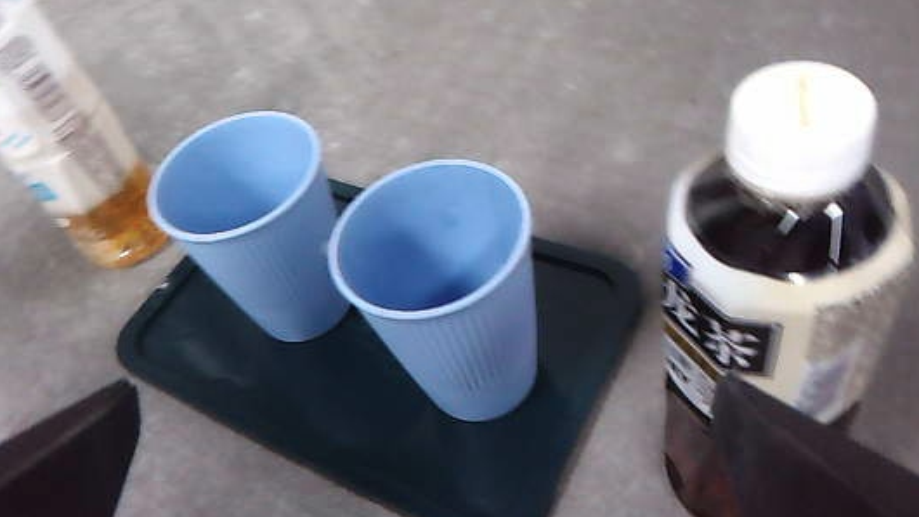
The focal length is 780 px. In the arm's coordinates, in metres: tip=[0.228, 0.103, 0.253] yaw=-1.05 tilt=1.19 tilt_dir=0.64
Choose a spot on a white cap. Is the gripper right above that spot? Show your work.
White cap: at (801, 122)
Where the gripper would land: below the image
Offset right in the image ≈ 0.083 m
Offset up in the image ≈ 0.080 m
Image right, in the arm's axes = (cos(yaw), sin(yaw)) = (cos(-1.05), sin(-1.05)) = (0.498, -0.867)
Image up, in the arm's axes = (-sin(yaw), cos(yaw)) = (0.867, 0.498)
Move = offset right · image right + offset up · image up = 0.083 · (0.498, -0.867) + 0.080 · (0.867, 0.498) = (0.111, -0.032) m
Goal = tip + move = (0.228, 0.103) + (0.111, -0.032) = (0.339, 0.071) m
Length of the move = √(0.111² + (-0.032)²) = 0.116 m
Lined up (within 0.02 m)? 0.116 ≥ 0.02, so no
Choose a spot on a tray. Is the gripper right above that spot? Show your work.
Tray: at (332, 403)
Where the gripper would land: below the image
Offset right in the image ≈ -0.112 m
Offset up in the image ≈ 0.149 m
Image right, in the arm's axes = (cos(yaw), sin(yaw)) = (cos(-1.05), sin(-1.05)) = (0.498, -0.867)
Image up, in the arm's axes = (-sin(yaw), cos(yaw)) = (0.867, 0.498)
Move = offset right · image right + offset up · image up = -0.112 · (0.498, -0.867) + 0.149 · (0.867, 0.498) = (0.073, 0.171) m
Goal = tip + move = (0.228, 0.103) + (0.073, 0.171) = (0.301, 0.274) m
Length of the move = √(0.073² + 0.171²) = 0.186 m
Lined up (within 0.02 m)? 0.186 ≥ 0.02, so no
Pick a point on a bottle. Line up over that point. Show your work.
Bottle: at (789, 233)
Where the gripper would land: below the image
Offset right in the image ≈ 0.078 m
Offset up in the image ≈ 0.071 m
Image right, in the arm's axes = (cos(yaw), sin(yaw)) = (cos(-1.05), sin(-1.05)) = (0.498, -0.867)
Image up, in the arm's axes = (-sin(yaw), cos(yaw)) = (0.867, 0.498)
Move = offset right · image right + offset up · image up = 0.078 · (0.498, -0.867) + 0.071 · (0.867, 0.498) = (0.100, -0.032) m
Goal = tip + move = (0.228, 0.103) + (0.100, -0.032) = (0.328, 0.071) m
Length of the move = √(0.100² + (-0.032)²) = 0.105 m
Lined up before moving (within 0.02 m)? 0.105 ≥ 0.02, so no
